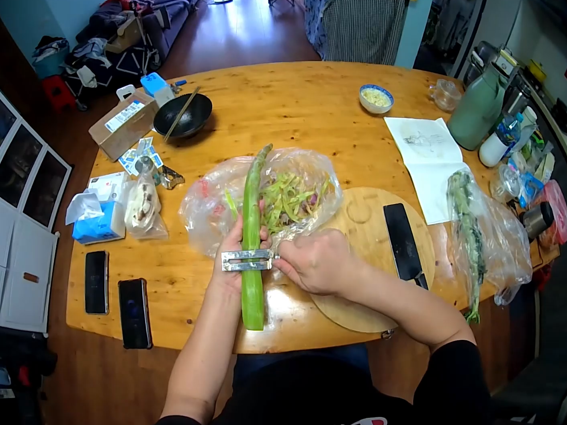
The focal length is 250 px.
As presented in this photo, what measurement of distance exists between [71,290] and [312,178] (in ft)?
2.260

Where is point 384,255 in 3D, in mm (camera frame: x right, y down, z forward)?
(226, 93, 512)

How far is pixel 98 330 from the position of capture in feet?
1.391

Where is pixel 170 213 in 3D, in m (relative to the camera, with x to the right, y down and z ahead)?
(-0.275, 0.003, 0.559)

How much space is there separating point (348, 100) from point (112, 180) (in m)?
0.745

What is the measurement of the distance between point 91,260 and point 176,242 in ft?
0.826

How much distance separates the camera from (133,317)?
440 millimetres

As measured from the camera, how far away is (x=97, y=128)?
1.888 feet

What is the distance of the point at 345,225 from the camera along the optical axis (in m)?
0.540

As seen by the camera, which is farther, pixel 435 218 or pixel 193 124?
pixel 193 124

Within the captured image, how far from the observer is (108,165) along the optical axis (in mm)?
622

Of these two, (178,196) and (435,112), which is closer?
(178,196)

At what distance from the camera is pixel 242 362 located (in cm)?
59.0

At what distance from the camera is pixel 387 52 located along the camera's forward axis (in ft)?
5.788

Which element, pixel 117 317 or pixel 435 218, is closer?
pixel 117 317

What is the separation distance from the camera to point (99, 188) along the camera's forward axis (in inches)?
20.71

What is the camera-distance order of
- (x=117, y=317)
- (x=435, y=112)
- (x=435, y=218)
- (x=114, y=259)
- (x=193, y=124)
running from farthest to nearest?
(x=435, y=112)
(x=193, y=124)
(x=435, y=218)
(x=114, y=259)
(x=117, y=317)

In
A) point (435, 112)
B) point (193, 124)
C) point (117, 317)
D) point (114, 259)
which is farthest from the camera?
point (435, 112)

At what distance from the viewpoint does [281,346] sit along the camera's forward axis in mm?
442

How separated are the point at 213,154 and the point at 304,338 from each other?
1.650 ft

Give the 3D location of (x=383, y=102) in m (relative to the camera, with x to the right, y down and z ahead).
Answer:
(0.325, -0.341, 0.681)

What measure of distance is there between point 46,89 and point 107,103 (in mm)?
884

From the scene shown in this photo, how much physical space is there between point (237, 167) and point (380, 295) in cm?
41.7
